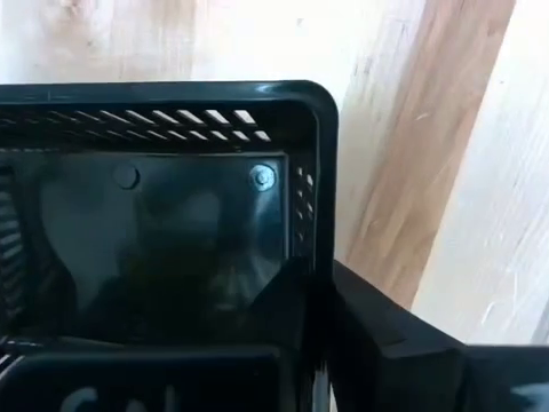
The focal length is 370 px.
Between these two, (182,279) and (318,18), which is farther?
(182,279)

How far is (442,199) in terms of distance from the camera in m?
0.129

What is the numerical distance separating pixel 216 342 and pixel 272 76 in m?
0.107

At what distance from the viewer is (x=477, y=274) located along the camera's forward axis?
0.131 meters

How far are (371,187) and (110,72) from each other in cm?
10.5

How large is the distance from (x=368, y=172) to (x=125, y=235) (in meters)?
0.099

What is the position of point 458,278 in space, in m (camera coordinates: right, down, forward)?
(0.066, 0.026, 0.132)

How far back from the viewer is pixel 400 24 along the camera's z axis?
0.122m

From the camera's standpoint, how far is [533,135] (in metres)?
0.121

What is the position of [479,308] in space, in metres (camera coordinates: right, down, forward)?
(0.075, 0.037, 0.133)

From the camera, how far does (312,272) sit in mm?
90

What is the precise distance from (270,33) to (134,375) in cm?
12.0

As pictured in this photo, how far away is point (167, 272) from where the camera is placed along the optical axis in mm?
150

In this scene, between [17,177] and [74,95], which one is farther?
[17,177]

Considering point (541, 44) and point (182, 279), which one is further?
point (182, 279)

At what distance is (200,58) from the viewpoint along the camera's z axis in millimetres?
133

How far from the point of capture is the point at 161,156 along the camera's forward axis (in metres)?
0.142

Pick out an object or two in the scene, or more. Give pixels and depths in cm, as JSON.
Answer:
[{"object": "black perforated basket", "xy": [125, 230], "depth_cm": 15.0}]
